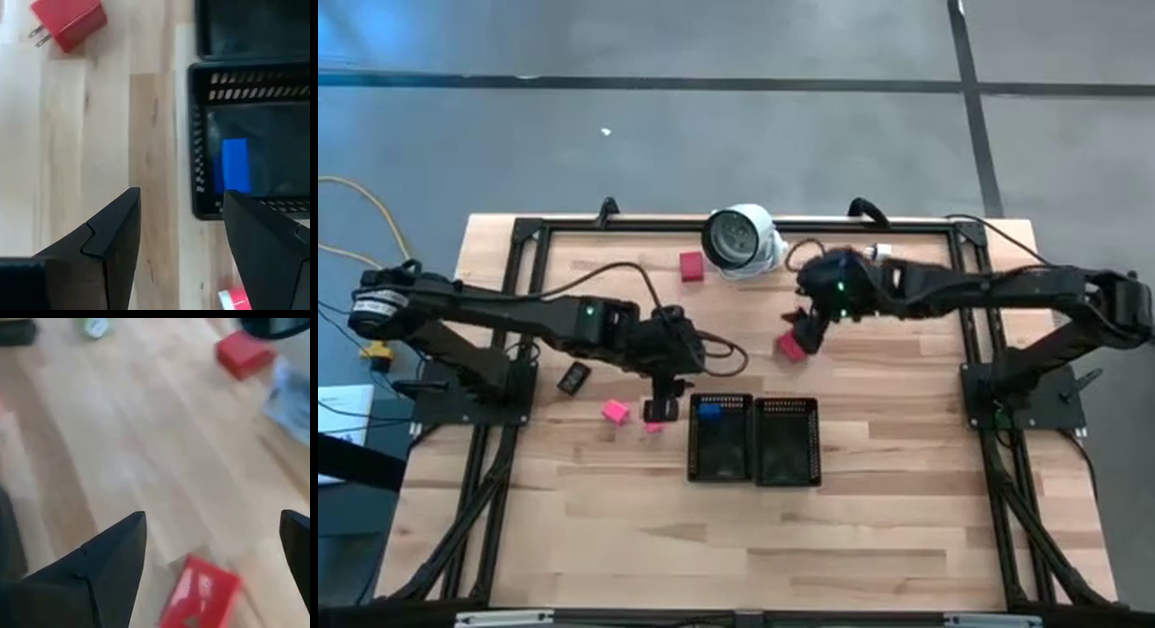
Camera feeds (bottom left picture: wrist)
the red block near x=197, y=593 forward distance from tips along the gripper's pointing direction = 59 millimetres.
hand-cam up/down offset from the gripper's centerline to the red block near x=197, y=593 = 93 millimetres down.
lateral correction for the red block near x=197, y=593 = 7 millimetres left.
